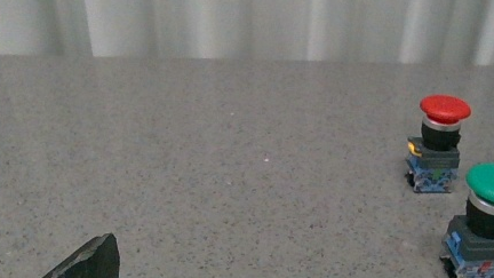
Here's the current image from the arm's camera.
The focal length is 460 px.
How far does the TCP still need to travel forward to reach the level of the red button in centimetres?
24.2

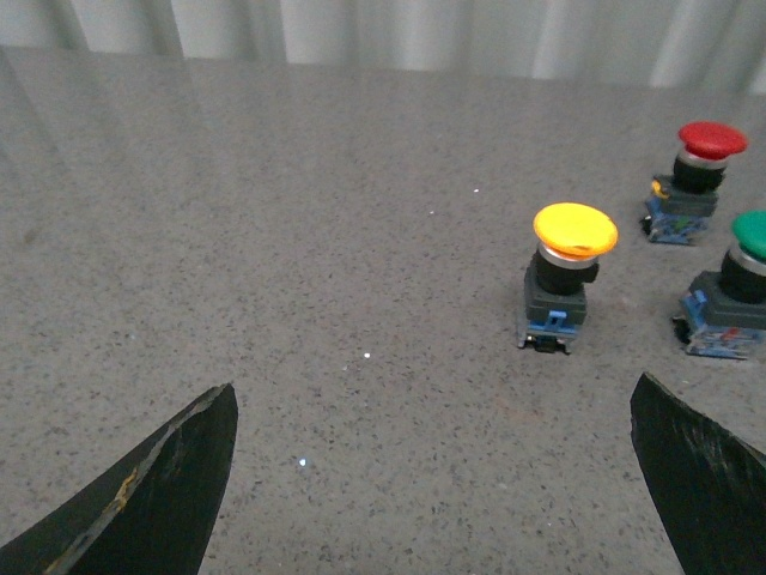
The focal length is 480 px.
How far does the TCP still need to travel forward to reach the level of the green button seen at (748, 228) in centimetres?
13.1

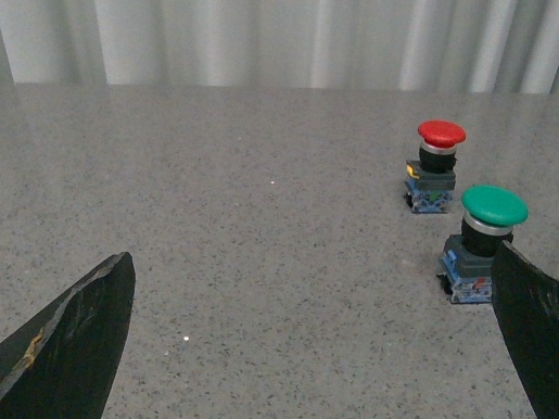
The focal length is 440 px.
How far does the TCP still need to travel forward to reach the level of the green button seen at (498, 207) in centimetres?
13.5

